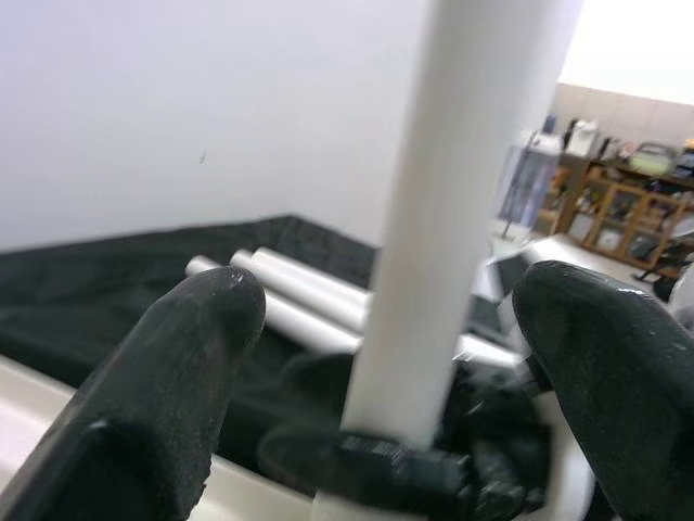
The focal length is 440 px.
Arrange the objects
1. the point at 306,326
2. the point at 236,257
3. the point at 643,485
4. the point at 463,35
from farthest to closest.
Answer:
the point at 236,257, the point at 306,326, the point at 463,35, the point at 643,485

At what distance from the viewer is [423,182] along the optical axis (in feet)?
0.45

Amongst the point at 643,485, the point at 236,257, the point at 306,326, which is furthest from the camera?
the point at 236,257

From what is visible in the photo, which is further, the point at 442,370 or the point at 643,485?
the point at 442,370

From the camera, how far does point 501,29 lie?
0.12m

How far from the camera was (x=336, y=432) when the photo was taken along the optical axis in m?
0.14

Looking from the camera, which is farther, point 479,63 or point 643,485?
point 479,63

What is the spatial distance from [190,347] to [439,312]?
9.3 cm

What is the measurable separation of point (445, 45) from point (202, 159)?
58.7cm

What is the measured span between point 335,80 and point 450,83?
2.477ft

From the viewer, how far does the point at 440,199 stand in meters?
0.14

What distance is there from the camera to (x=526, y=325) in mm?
96

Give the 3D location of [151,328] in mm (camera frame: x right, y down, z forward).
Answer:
(-31, 11, 67)

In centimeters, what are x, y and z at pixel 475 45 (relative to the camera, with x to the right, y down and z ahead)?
(3.4, -5.9, 12.2)

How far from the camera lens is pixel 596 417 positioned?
0.07 meters

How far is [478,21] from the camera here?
120mm

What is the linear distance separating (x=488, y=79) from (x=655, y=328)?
0.276ft

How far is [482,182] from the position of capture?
134 mm

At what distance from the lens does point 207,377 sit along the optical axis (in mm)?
69

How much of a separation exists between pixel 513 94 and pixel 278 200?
0.72 m

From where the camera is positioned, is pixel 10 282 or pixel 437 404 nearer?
pixel 437 404

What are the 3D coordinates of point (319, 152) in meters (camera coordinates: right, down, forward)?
(-0.064, -0.206, 0.855)
